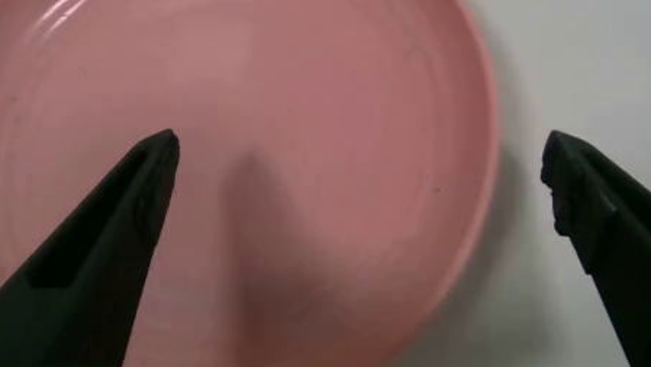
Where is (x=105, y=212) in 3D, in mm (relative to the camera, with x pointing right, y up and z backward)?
(-44, -6, -96)

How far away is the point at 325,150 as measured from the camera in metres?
0.144

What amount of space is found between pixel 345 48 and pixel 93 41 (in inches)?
3.54

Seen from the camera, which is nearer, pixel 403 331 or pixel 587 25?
pixel 403 331

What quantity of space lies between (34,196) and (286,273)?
8.5cm

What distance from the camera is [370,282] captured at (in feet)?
0.421

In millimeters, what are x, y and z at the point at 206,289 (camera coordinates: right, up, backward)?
(-34, -30, -136)

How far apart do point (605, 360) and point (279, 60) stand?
124 mm

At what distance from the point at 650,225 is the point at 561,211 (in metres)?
0.024

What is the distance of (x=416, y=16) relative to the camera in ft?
0.453

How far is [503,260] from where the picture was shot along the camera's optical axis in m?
0.127

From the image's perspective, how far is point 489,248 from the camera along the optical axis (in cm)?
12.8

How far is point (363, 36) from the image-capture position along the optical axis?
0.484 feet

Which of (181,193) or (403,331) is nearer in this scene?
(403,331)

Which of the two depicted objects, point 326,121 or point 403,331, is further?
point 326,121

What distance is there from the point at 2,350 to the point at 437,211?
0.099m

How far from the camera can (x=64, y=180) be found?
151 mm

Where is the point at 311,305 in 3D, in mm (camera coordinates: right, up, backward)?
(-4, -33, -130)

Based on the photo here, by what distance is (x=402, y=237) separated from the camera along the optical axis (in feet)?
0.431

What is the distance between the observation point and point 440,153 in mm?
131

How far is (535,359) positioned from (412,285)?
1.37 inches
